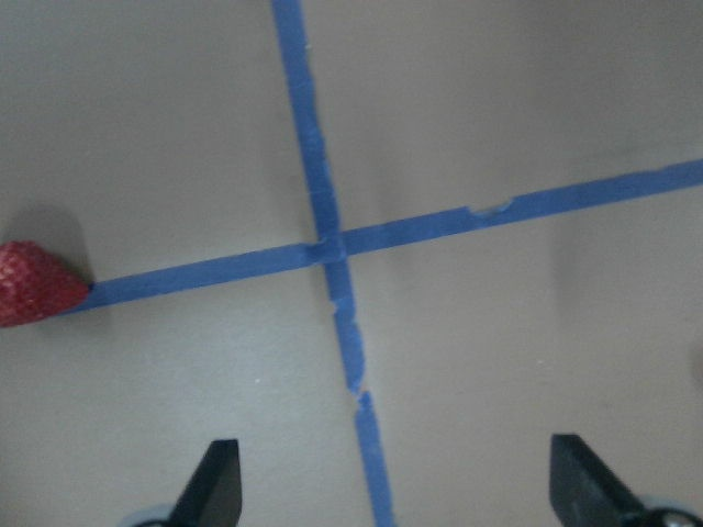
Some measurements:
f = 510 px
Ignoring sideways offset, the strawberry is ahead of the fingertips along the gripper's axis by 0.021m.
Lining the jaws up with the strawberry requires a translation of 0.122m left and 0.048m up.
